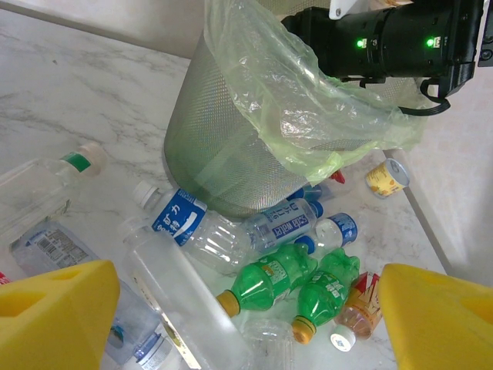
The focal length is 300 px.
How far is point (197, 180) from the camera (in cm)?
39.9
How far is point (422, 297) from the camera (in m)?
0.072
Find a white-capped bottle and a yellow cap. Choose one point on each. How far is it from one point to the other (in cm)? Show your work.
White-capped bottle: pixel (38, 190), depth ≈ 31.1 cm
Yellow cap: pixel (303, 329), depth ≈ 38.6 cm
Offset in the image plane ≈ 34.2 cm
Depth offset = 38.6 - 31.1 = 7.5 cm
Straight-line distance = √(offset in the image plane² + depth offset²) = √(34.2² + 7.5²) = 35.0 cm
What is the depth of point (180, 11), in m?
0.556
